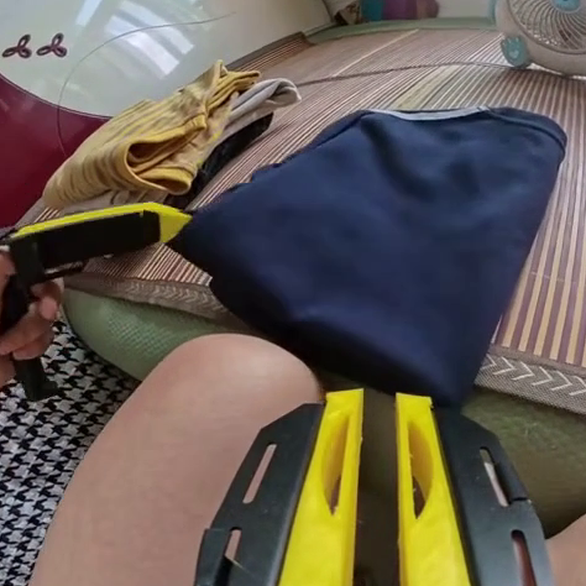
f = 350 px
Query: Is the spot at pixel (272, 142) further away from the camera than the spot at pixel (456, 189)?
Result: Yes
Query: If I'm looking through this camera, how far away is the spot at pixel (542, 184)?
Result: About 30.0 cm
Query: Camera-to-spot at pixel (135, 188) range?
Result: About 51.5 cm
Query: Find the distance between the spot at pixel (380, 104) and the camera.
Result: About 59.3 cm
Query: distance from the spot at pixel (202, 152) to the spot at pixel (542, 184)?
Result: About 48.5 cm
